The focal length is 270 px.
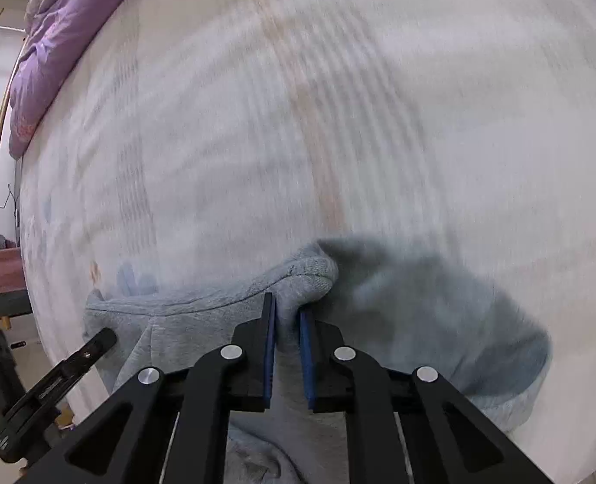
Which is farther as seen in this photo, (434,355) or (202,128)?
(202,128)

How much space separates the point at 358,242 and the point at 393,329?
5.0 cm

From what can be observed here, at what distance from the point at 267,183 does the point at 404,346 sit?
0.401 ft

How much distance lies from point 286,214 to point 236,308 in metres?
0.06

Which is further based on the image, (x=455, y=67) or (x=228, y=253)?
(x=228, y=253)

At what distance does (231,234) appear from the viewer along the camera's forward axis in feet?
0.56

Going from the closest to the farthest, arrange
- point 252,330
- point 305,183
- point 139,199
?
point 252,330 → point 305,183 → point 139,199

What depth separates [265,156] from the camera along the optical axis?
15.9 cm

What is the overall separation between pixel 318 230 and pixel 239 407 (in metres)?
0.10

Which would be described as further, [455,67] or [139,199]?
[139,199]

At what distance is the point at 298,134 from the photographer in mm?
149

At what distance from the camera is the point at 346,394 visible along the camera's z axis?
0.224 feet

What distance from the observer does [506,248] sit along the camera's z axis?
106 mm

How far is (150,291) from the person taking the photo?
0.21m

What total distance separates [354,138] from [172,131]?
0.15m

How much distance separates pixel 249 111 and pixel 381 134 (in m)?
0.09

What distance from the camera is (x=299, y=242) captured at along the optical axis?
0.493ft

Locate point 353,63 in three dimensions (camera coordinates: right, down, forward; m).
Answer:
(0.034, -0.104, 0.131)

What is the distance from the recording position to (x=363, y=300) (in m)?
0.14

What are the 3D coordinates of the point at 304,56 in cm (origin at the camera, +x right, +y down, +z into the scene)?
(0.6, -11.8, 14.3)

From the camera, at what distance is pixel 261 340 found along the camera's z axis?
9.2 cm

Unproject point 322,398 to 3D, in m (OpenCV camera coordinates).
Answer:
(0.008, 0.045, 0.068)

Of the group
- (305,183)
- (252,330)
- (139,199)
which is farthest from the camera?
(139,199)
